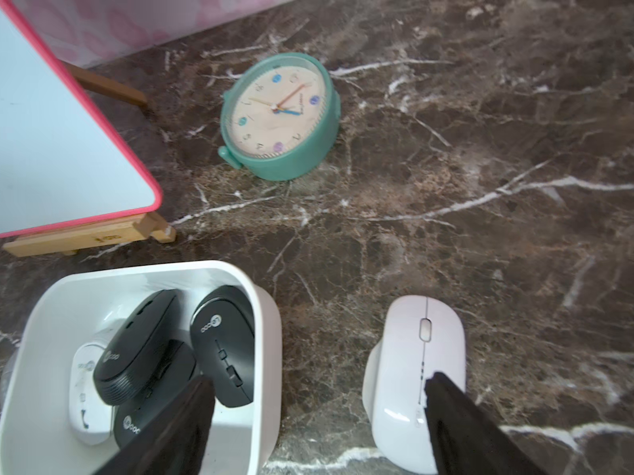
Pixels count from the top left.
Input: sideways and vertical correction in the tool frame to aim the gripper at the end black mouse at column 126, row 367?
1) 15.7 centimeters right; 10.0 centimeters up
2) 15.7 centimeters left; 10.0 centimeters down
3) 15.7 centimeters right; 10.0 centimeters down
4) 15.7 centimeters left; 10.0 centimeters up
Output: 2
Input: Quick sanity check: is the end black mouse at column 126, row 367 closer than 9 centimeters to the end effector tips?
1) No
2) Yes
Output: 1
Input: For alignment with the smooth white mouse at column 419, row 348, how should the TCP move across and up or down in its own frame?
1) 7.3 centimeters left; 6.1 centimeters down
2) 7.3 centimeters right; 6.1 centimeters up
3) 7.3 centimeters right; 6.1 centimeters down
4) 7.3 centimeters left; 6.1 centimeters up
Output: 3
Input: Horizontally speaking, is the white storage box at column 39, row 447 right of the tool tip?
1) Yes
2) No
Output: 2
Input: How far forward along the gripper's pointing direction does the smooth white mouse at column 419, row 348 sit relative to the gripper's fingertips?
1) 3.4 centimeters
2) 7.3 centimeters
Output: 2
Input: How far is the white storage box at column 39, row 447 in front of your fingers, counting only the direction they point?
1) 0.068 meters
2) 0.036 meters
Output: 1
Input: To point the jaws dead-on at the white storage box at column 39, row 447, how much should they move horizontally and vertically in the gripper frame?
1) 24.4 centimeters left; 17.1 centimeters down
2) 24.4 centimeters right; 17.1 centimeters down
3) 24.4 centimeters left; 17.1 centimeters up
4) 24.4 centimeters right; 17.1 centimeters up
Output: 1
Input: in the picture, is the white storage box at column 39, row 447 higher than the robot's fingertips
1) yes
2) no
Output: 2
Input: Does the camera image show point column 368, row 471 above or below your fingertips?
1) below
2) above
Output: 1
